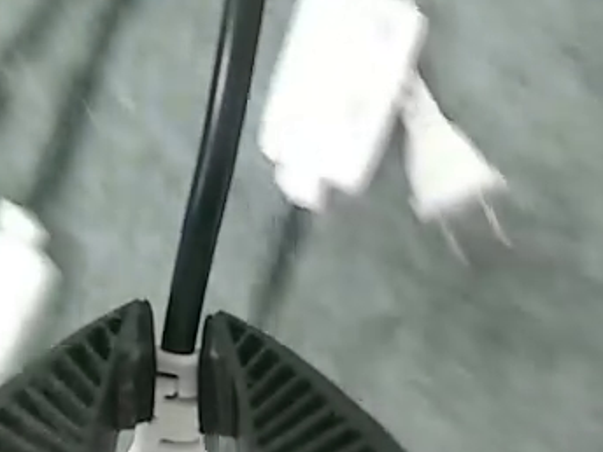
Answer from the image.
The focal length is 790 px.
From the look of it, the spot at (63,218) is nine inches from the camera.
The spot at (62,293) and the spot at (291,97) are three inches apart.
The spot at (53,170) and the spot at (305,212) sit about three inches from each other.
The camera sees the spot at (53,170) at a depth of nine inches.
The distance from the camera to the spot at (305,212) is nine inches.
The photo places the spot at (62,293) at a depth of eight inches.
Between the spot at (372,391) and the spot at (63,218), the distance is four inches.
